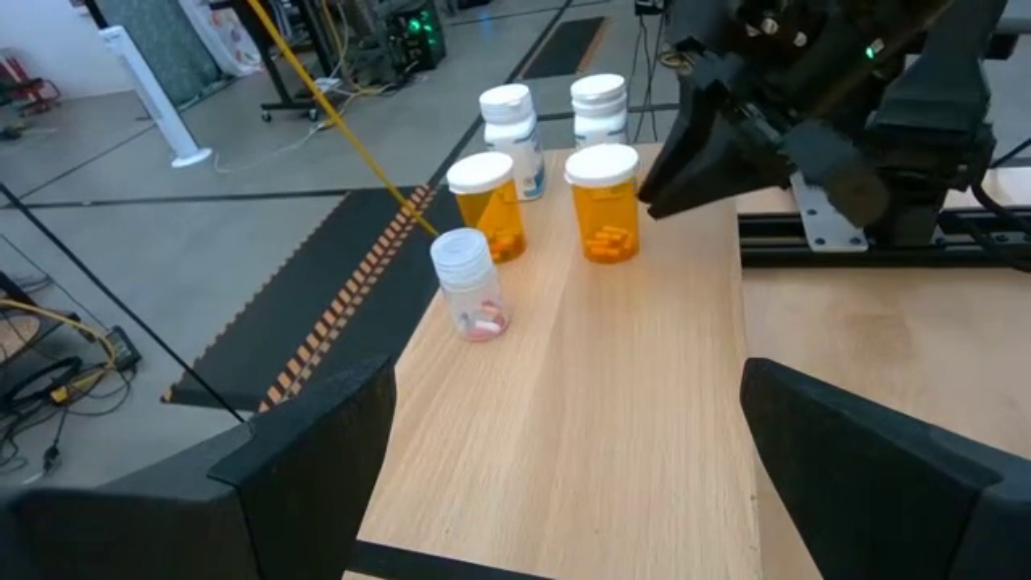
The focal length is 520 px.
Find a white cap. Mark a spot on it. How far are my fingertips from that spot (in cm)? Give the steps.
Where the fingertips would meet: pixel (568, 386), depth ≈ 11.0 cm
White cap: pixel (603, 163), depth ≈ 31.6 cm
Ahead = object depth - fingertip depth = 31.6 - 11.0 = 20.6 cm
Right of the fingertips ≈ 4.0 cm
Down from the fingertips ≈ -9.9 cm
Distance = sqrt(ahead^2 + right^2 + down^2) = sqrt(20.6^2 + 4.0^2 + (-9.9)^2) = 23.2 cm
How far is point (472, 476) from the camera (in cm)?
24.3
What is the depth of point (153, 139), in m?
4.234
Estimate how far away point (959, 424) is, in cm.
36.6
